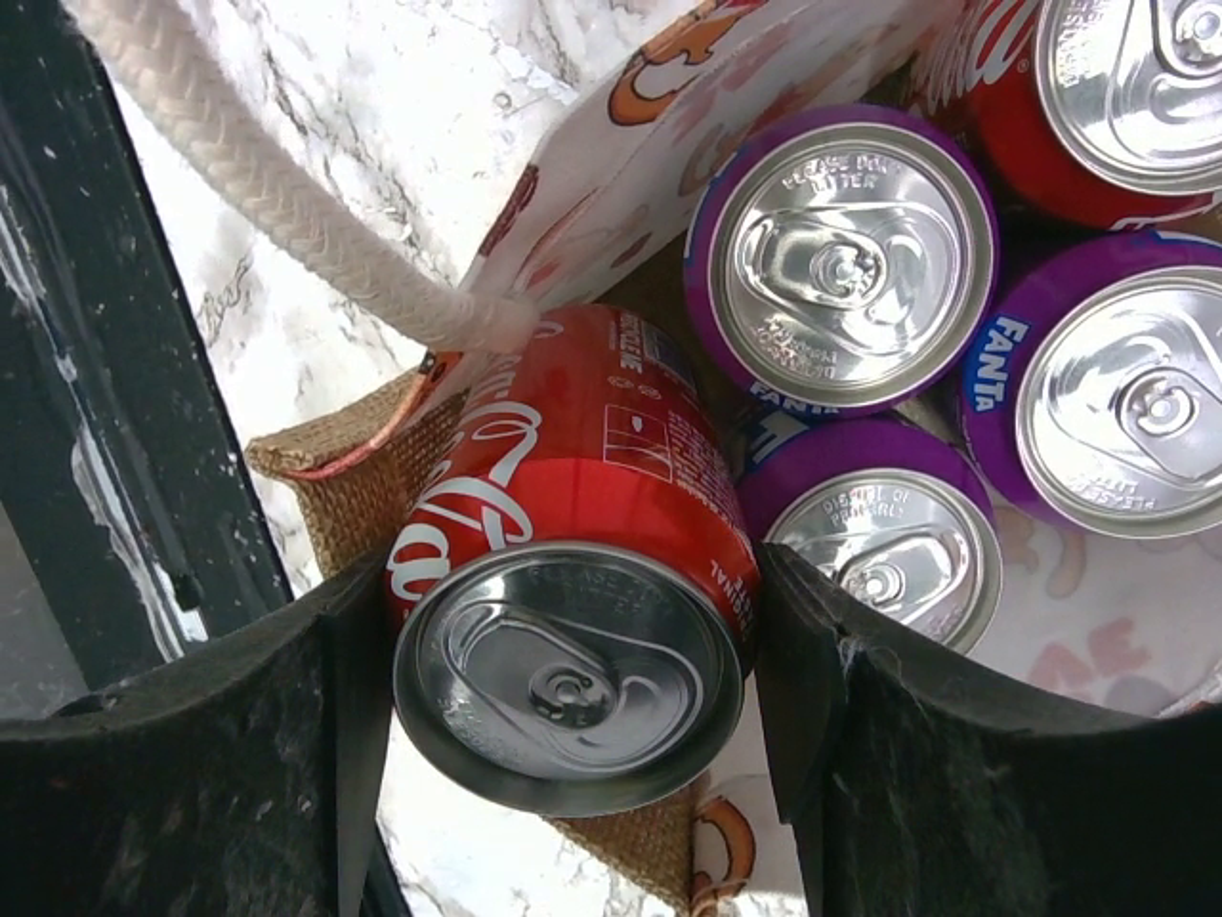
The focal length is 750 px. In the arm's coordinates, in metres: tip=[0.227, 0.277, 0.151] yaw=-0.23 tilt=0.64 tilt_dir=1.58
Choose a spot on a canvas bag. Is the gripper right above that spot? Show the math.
Canvas bag: at (600, 201)
Spot straight below the gripper: (580, 554)
Offset right in the picture ~ 0.001 m
Offset up in the picture ~ 0.067 m
Picture right, in the arm's axes = (cos(yaw), sin(yaw)) = (cos(-0.23), sin(-0.23)) = (0.974, -0.228)
Picture up, in the arm's axes = (-sin(yaw), cos(yaw)) = (0.228, 0.974)
Move = offset right * picture right + offset up * picture up = 0.001 * (0.974, -0.228) + 0.067 * (0.228, 0.974) = (0.016, 0.065) m
Target = tip + move = (0.227, 0.277) + (0.016, 0.065) = (0.243, 0.342) m
Length of the move = sqrt(0.016**2 + 0.065**2) = 0.067 m
Lined up (within 0.02 m)? 0.067 >= 0.02, so no
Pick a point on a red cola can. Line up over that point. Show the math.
Red cola can: at (575, 577)
Spot straight below the gripper: (580, 554)
Offset right in the picture ~ 0.007 m
Offset up in the picture ~ 0.013 m (measured in the arm's xy plane; from this camera angle, the point appears below the landing spot)
Picture right, in the arm's axes = (cos(yaw), sin(yaw)) = (cos(-0.23), sin(-0.23)) = (0.974, -0.228)
Picture up, in the arm's axes = (-sin(yaw), cos(yaw)) = (0.228, 0.974)
Move = offset right * picture right + offset up * picture up = 0.007 * (0.974, -0.228) + 0.013 * (0.228, 0.974) = (0.010, 0.011) m
Target = tip + move = (0.227, 0.277) + (0.010, 0.011) = (0.237, 0.288) m
Length of the move = sqrt(0.010**2 + 0.011**2) = 0.015 m
Lined up before the move (within 0.02 m)? 0.015 < 0.02, so yes
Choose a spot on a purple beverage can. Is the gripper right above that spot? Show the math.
Purple beverage can: at (842, 256)
Spot straight below the gripper: (580, 554)
Offset right in the picture ~ 0.048 m
Offset up in the picture ~ 0.057 m
Picture right, in the arm's axes = (cos(yaw), sin(yaw)) = (cos(-0.23), sin(-0.23)) = (0.974, -0.228)
Picture up, in the arm's axes = (-sin(yaw), cos(yaw)) = (0.228, 0.974)
Move = offset right * picture right + offset up * picture up = 0.048 * (0.974, -0.228) + 0.057 * (0.228, 0.974) = (0.060, 0.045) m
Target = tip + move = (0.227, 0.277) + (0.060, 0.045) = (0.287, 0.322) m
Length of the move = sqrt(0.060**2 + 0.045**2) = 0.075 m
Lined up (within 0.02 m)? 0.075 >= 0.02, so no
